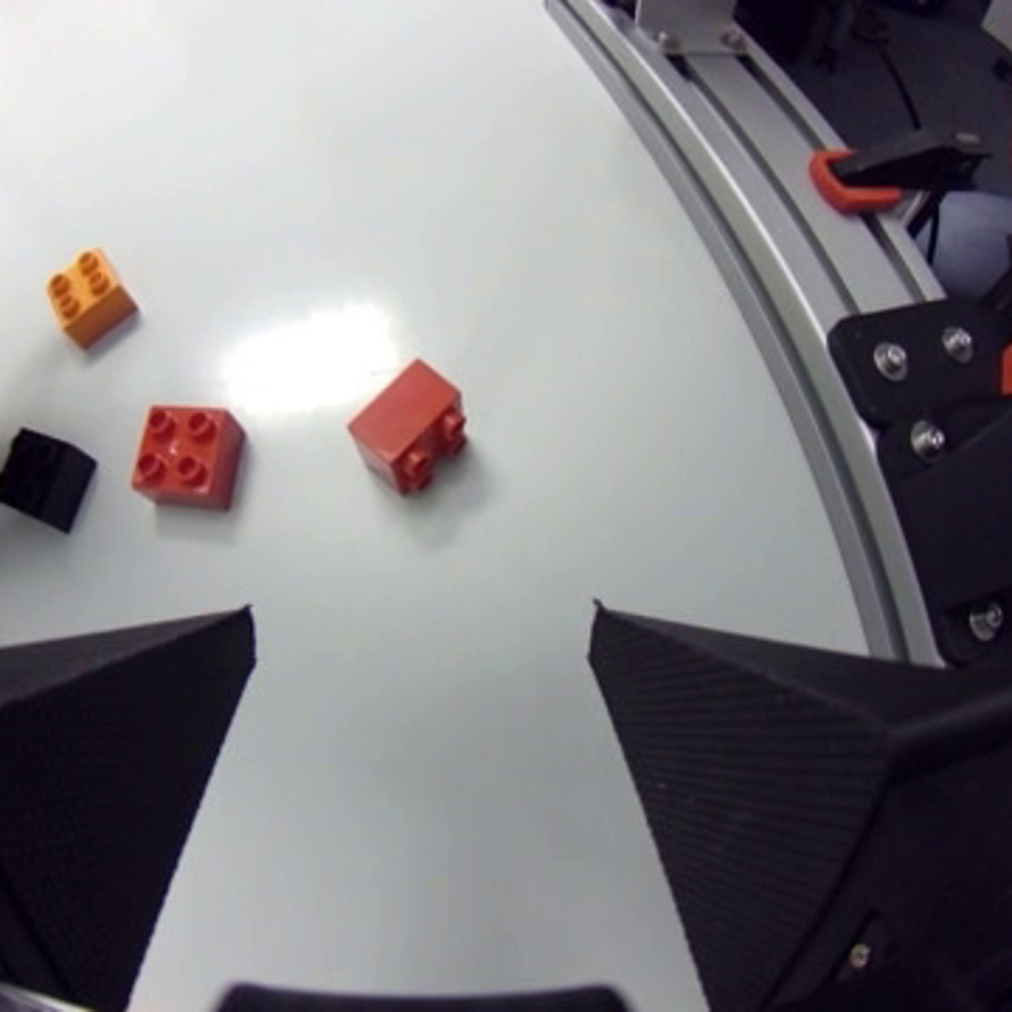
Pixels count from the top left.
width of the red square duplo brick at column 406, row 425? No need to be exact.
3 centimeters

